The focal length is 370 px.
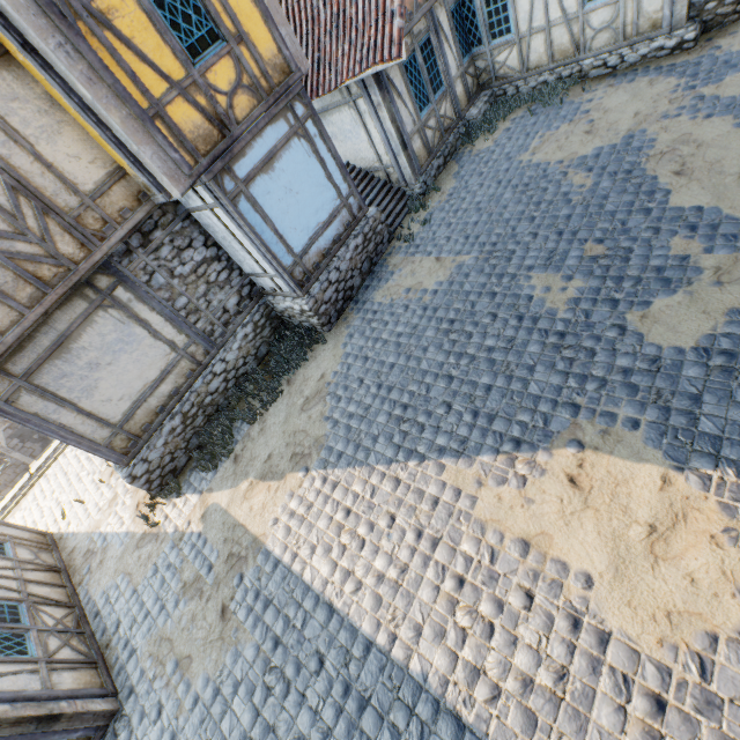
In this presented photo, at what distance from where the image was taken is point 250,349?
363 inches

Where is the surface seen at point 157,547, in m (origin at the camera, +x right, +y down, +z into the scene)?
(-4.27, 3.57, 7.45)

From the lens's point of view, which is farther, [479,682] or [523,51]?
[523,51]

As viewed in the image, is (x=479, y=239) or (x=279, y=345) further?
(x=279, y=345)

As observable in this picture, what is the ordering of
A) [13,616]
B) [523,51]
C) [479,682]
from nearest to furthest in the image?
[479,682], [13,616], [523,51]

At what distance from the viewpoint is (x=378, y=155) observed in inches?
398

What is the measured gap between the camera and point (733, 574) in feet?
11.8

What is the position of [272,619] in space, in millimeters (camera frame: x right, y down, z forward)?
(-1452, 3704, 5500)

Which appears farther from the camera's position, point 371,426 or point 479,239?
point 479,239

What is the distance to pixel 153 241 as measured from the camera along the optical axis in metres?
7.38

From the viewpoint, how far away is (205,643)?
18.9 ft

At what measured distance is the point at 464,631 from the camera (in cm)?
434

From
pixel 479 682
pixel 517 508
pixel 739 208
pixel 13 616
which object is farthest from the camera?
pixel 13 616

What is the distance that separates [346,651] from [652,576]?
12.2 ft

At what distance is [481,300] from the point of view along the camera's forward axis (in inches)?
285

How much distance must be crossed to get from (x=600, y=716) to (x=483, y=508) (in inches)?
85.1

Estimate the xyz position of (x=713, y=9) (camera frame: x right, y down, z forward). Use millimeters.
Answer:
(7852, -8221, 8445)

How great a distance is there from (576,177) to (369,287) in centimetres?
509

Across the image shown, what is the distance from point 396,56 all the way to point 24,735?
40.8 feet

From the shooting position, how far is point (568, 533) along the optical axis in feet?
14.5

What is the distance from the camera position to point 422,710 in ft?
13.5

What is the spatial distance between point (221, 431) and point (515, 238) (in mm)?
7708

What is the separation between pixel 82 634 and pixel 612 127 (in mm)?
15029
